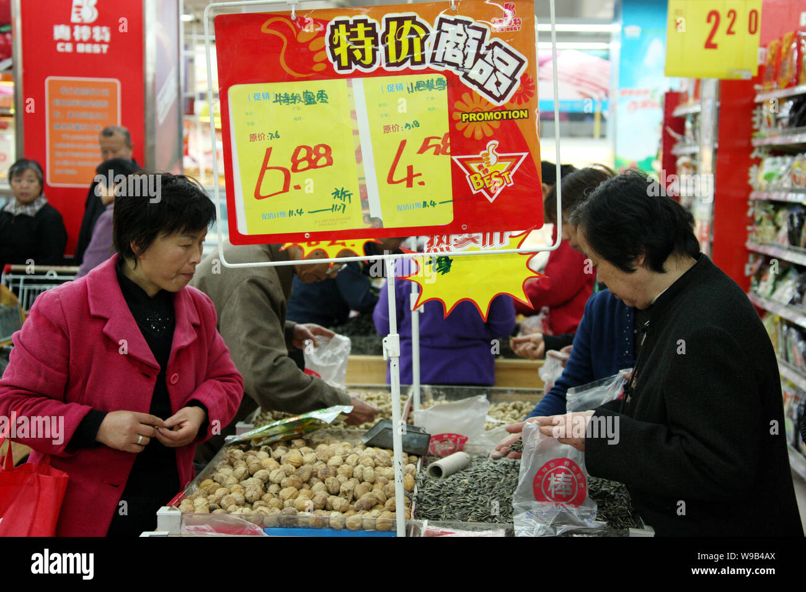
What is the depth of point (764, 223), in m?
5.188
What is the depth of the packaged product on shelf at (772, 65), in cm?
493.0
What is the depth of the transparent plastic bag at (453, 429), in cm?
257.6
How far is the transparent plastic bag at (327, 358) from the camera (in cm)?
317.8
